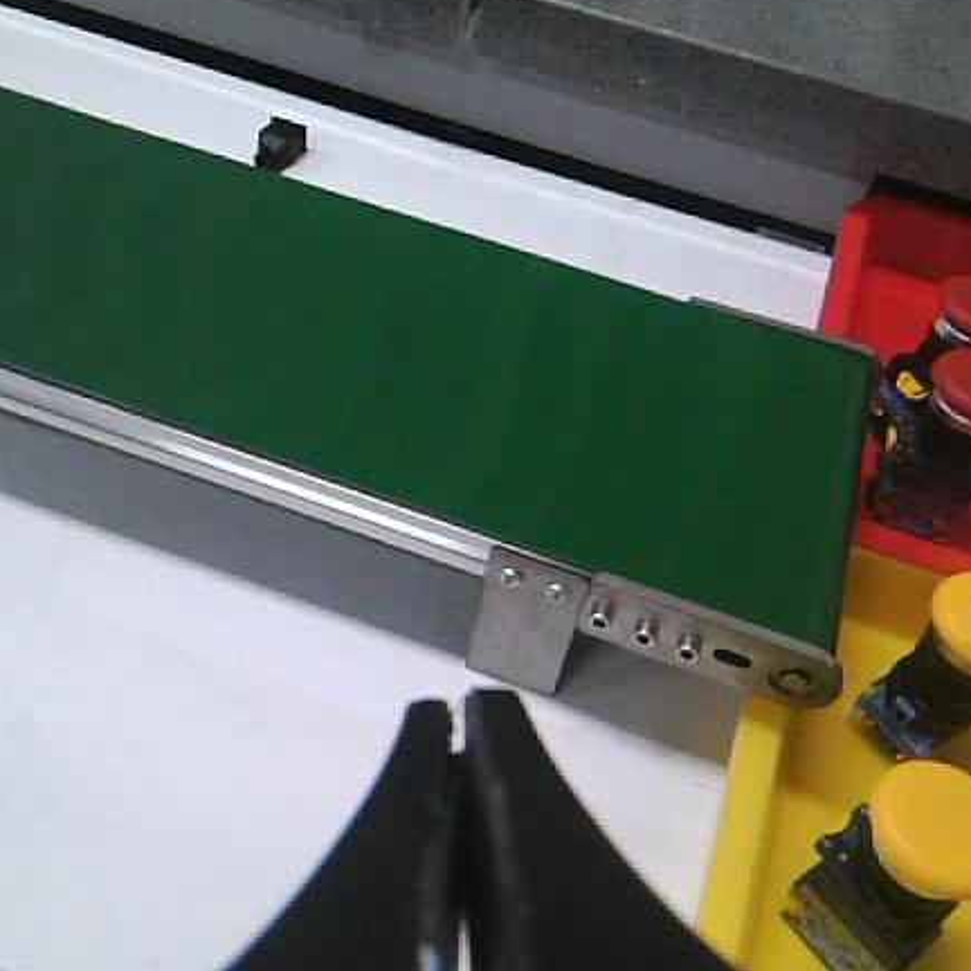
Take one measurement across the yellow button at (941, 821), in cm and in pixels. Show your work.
Physical size: about 3.5 cm
Endpoints: (932, 762), (953, 900)
Size in the image = sqrt((953 - 932)^2 + (900 - 762)^2) = 140 px
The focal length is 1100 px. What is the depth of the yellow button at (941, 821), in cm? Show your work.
Depth = focal length * physical size / size in the image = 1100 * 3.5 / 140 = 27.5 cm
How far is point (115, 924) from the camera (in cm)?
32.9
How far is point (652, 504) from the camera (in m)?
0.37
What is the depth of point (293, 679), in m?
0.39
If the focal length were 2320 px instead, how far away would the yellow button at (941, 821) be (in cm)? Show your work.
Depth = focal length * physical size / size in the image = 2320 * 3.5 / 140 = 58.0 cm
